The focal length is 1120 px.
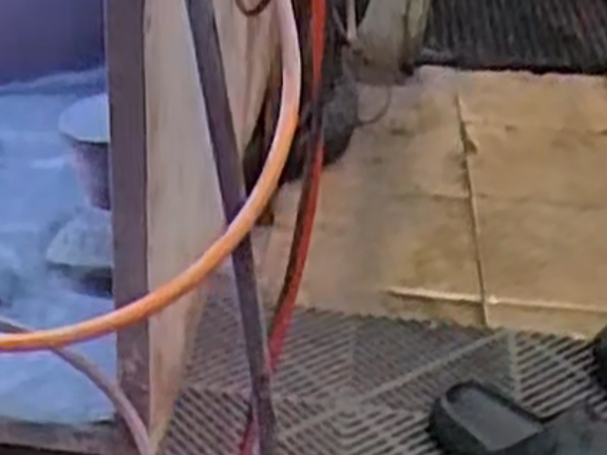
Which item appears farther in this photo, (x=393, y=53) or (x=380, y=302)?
(x=393, y=53)

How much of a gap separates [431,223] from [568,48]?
733 millimetres

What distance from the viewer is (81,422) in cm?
72.4

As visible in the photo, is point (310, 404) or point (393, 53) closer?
point (310, 404)

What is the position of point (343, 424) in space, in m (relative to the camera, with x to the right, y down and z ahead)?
(0.044, 0.216, 1.232)

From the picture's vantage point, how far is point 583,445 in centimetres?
112.8

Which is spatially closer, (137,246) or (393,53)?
(137,246)

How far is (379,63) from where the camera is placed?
2.020 m

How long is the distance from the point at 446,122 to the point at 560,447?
2.991 ft

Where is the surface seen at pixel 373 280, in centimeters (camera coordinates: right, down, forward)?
(9.6, 7.3, 154.1)

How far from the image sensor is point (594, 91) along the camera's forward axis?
2030 mm

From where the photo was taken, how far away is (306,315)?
55.65 inches

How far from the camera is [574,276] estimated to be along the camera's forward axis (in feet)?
5.010

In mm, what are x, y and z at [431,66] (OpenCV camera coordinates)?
(240, -303, 2149)

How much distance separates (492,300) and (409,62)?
0.700 meters

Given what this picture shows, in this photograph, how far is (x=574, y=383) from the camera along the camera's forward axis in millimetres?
1296

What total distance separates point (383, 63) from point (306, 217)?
1265 millimetres

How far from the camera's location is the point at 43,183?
1.020 metres

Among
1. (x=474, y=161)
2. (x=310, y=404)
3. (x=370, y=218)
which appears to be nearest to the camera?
(x=310, y=404)

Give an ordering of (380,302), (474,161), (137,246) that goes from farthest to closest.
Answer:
1. (474,161)
2. (380,302)
3. (137,246)

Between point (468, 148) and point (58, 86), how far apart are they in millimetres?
836

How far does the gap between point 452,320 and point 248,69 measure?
1.884ft

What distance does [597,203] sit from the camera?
1691 mm
